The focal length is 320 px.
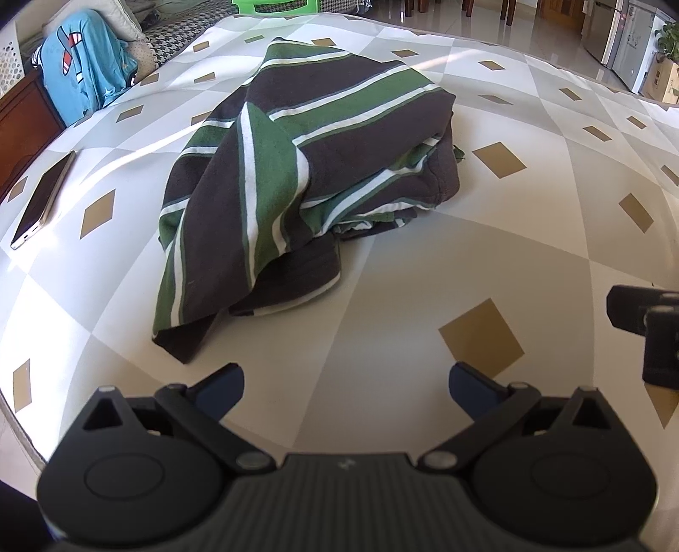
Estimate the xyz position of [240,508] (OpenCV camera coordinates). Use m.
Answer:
(-0.019, 0.038, 0.044)

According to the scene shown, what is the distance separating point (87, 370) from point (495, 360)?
28.0 cm

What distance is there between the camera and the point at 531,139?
272 mm

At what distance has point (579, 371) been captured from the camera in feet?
0.518

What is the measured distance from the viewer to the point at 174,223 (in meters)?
0.189

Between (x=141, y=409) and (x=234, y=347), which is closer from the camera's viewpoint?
(x=141, y=409)

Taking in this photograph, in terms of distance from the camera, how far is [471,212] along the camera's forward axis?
0.226 m

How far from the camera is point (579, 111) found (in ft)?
1.196

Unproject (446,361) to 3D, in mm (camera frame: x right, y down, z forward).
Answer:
(57, 39, 172)

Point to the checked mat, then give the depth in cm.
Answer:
(424, 263), 20.6 cm

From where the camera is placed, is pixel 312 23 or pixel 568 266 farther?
pixel 312 23

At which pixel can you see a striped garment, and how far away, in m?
(296, 169), 0.147 m

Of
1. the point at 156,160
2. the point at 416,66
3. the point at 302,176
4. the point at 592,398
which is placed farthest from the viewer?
the point at 416,66

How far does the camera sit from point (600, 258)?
0.196m

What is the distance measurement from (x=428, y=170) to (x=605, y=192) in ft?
0.723

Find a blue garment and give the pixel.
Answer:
(85, 71)

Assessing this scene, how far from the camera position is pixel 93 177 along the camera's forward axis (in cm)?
25.7

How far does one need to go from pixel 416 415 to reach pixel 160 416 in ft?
0.421

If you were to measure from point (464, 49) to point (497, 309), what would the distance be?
62.1 cm

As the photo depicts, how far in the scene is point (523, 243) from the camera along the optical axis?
20.9cm

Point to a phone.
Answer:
[43,199]
